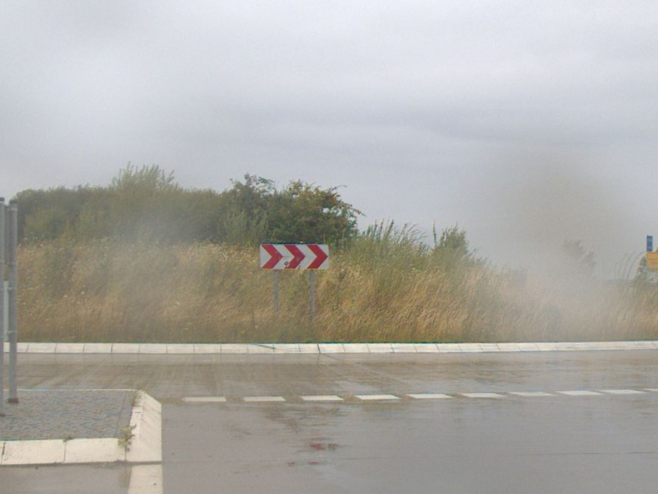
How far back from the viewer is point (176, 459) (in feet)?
31.5

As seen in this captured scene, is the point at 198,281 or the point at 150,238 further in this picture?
the point at 150,238

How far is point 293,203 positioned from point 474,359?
64.6ft

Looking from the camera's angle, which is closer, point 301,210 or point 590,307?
point 590,307

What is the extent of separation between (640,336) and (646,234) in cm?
3991

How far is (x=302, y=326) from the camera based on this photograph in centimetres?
2319

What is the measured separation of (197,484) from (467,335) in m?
15.8

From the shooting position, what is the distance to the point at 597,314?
28.2 metres

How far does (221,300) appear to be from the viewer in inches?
955

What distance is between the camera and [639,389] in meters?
15.6

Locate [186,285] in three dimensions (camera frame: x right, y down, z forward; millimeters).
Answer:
(-3320, 857, 26009)

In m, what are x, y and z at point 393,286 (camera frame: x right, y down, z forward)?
(1.55, 0.91, 26.36)

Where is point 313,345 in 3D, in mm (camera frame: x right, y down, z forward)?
(-293, 1823, 21472)

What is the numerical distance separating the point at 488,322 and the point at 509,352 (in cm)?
226

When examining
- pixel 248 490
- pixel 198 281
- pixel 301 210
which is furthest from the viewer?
pixel 301 210

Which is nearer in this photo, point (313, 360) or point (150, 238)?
point (313, 360)

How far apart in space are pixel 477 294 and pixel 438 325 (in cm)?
409

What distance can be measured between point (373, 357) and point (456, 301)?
5417mm

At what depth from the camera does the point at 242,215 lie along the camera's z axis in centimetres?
3760

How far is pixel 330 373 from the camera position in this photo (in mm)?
24273

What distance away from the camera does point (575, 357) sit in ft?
77.9

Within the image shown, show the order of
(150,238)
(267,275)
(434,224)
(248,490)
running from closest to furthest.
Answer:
(248,490), (267,275), (150,238), (434,224)

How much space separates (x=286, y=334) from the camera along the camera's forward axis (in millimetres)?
22516
